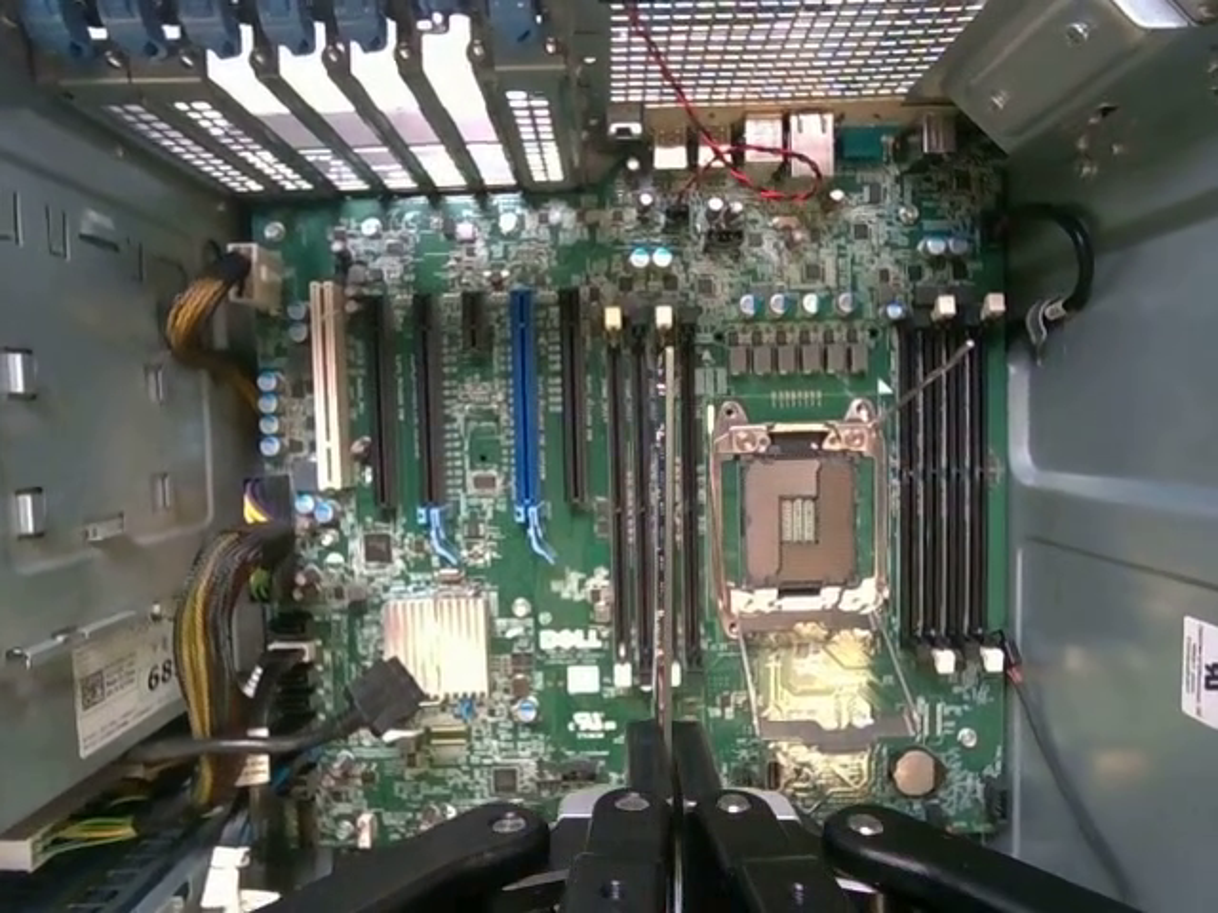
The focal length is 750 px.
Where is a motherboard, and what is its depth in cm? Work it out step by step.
Pixel: (623, 438)
Edges: (290, 493), (1004, 478)
Size in the image = √((1004 − 290)² + (493 − 478)²) = 714 px
True size ≈ 31.1 cm
Distance = focal length × true size ÷ size in the image = 750 × 31.1 ÷ 714 = 32.7 cm
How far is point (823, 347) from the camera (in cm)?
32.1
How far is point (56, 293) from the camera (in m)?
0.216
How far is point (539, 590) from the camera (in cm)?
32.9
